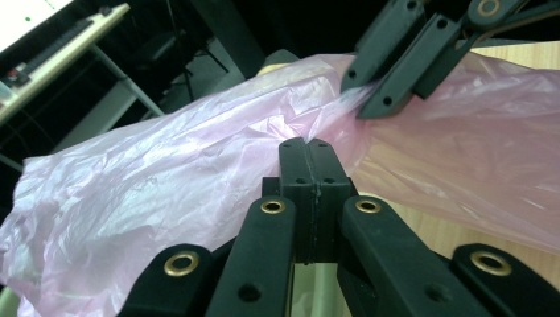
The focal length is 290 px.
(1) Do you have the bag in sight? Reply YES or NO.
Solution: YES
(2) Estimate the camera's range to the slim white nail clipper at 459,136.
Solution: No slim white nail clipper in view, so I can't say.
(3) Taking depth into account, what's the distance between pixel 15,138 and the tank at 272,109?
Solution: I can't spot any tank.
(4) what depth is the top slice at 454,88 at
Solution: I can't tell, because I don't see any top slice.
